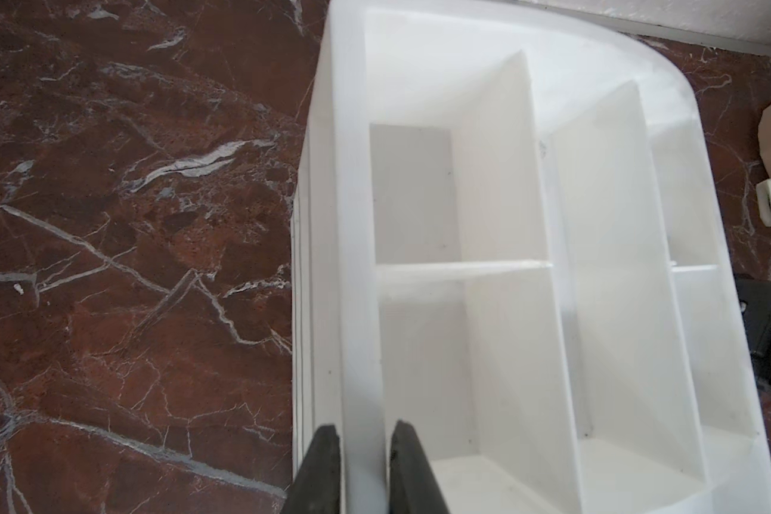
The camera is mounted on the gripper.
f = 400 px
The gap from the gripper tips to the white drawer organizer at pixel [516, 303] is around 62 mm.
